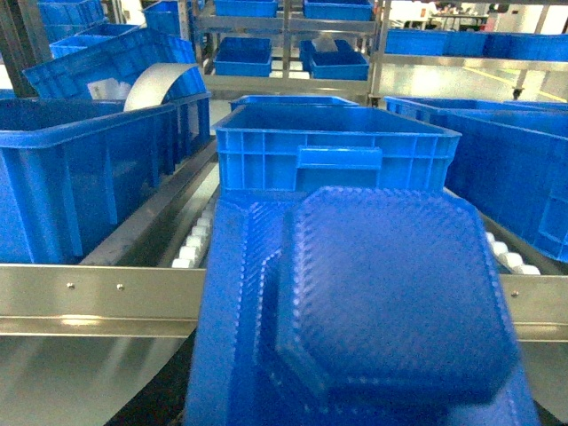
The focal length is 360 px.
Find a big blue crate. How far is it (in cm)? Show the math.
Position in the image: (275, 146)
Endpoints: (217, 146), (454, 149)
Apparent size = √((454 − 217)² + (149 − 146)²) = 237 px
Physical size ≈ 31.0 cm
Depth = focal length × physical size / apparent size = 360 × 31.0 / 237 = 47.1 cm
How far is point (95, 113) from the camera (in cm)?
78.0
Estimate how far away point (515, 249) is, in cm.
56.2
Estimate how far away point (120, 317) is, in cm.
43.7
